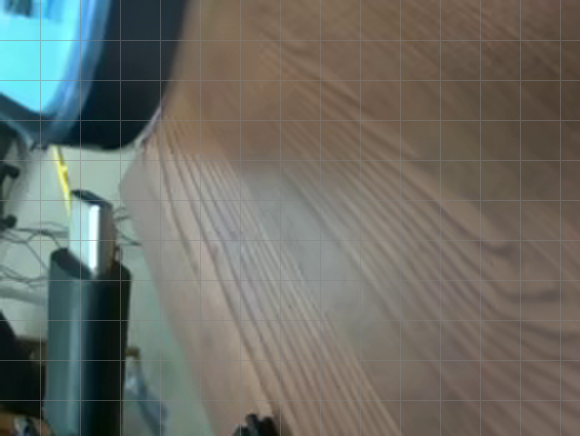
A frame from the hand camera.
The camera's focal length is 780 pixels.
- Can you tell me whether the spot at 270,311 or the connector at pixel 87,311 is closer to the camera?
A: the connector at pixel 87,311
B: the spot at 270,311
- A: the connector at pixel 87,311
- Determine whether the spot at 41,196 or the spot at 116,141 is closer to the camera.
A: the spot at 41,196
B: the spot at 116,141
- B: the spot at 116,141
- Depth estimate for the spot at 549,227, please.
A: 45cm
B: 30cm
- A: 45cm
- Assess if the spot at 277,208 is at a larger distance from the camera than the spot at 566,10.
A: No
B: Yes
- B: Yes
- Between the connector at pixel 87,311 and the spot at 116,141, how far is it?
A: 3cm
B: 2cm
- A: 3cm
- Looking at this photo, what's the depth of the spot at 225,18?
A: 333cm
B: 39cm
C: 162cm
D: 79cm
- D: 79cm
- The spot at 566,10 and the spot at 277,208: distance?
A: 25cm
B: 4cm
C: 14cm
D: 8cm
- A: 25cm
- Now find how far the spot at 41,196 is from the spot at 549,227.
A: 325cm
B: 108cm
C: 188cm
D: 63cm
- A: 325cm
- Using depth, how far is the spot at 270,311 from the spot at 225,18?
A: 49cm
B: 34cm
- B: 34cm
